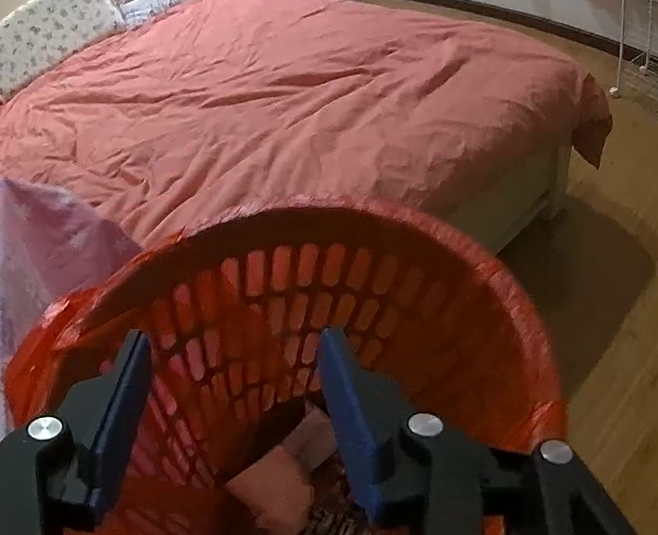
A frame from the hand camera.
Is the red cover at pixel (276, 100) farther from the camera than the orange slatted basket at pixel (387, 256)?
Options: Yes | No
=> Yes
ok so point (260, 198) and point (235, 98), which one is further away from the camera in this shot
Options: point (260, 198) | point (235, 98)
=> point (235, 98)
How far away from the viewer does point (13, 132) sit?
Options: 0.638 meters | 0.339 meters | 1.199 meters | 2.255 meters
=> 1.199 meters
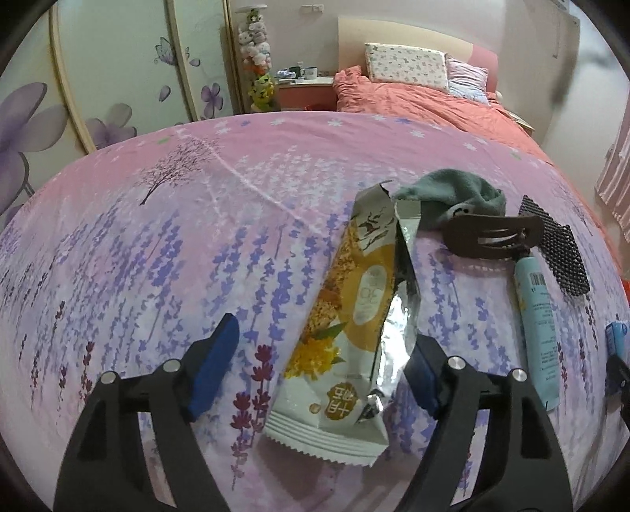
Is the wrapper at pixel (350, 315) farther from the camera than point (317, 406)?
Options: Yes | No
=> Yes
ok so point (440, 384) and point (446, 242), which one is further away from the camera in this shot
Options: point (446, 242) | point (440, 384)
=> point (446, 242)
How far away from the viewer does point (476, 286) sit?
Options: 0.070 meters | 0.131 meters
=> 0.131 meters
